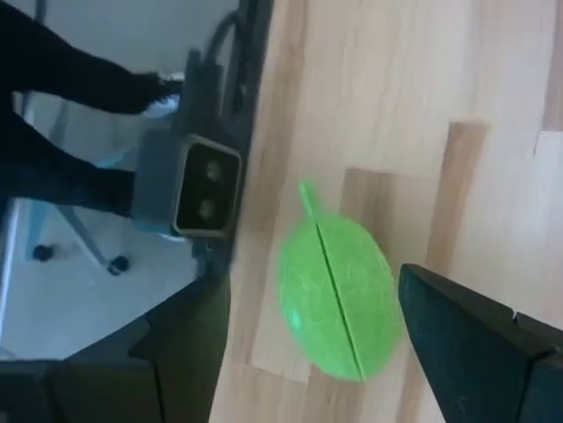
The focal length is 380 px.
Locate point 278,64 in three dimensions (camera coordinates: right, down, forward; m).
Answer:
(-0.002, -0.079, 0.204)

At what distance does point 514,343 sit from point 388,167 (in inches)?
4.95

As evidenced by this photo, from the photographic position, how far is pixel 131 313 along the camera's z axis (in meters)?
1.138

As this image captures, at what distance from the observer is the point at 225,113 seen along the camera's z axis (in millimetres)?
211

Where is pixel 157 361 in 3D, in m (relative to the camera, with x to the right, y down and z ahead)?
(-0.019, 0.023, 0.058)

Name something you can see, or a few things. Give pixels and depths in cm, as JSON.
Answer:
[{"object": "green toy fruit", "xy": [336, 299], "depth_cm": 14.2}]

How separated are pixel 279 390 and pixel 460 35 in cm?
19.1

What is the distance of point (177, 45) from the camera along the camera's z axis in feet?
4.149

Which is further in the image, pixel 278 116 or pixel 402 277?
pixel 278 116

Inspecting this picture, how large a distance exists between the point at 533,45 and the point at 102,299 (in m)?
1.275

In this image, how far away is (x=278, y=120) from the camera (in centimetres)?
20.2

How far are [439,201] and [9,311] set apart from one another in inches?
64.27

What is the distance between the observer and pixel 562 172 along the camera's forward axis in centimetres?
15.3

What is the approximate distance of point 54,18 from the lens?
1.518 m

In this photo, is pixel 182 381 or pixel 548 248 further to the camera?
pixel 548 248

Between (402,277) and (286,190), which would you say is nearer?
(402,277)

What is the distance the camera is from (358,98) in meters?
0.186

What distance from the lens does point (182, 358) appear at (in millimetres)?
68
